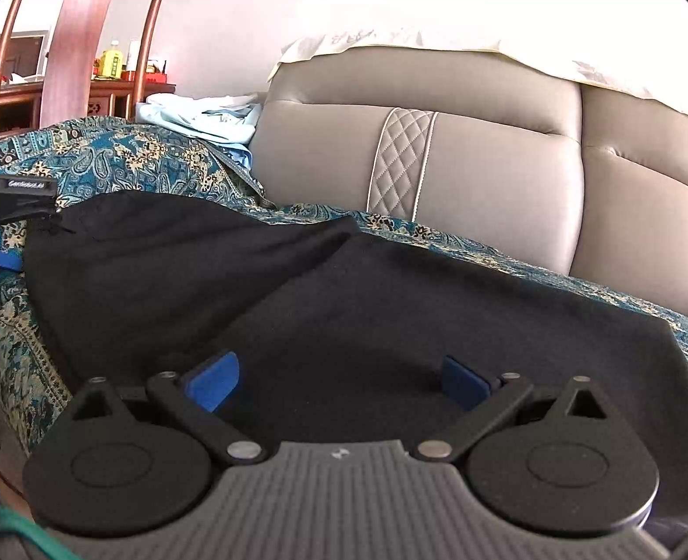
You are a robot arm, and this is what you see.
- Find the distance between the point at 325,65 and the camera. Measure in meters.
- 0.625 m
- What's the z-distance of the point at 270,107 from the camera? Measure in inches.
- 27.5 in
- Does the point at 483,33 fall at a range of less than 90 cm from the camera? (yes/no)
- Yes
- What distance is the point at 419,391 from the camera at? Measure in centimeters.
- 14.7 cm
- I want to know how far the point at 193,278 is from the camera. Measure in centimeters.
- 22.9 cm
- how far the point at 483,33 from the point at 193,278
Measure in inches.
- 27.9 in
